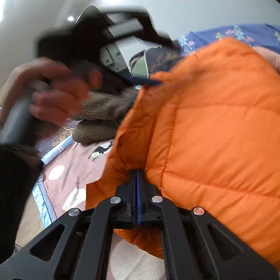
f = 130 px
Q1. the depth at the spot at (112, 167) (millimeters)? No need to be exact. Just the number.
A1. 130

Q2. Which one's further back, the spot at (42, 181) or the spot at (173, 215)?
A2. spot at (42, 181)

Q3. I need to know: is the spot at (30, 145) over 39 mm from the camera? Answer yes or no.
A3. Yes.

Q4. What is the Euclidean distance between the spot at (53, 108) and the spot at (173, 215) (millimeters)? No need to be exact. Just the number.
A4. 126

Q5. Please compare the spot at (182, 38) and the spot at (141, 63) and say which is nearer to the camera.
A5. spot at (182, 38)

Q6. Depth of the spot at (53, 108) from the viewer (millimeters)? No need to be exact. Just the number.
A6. 100

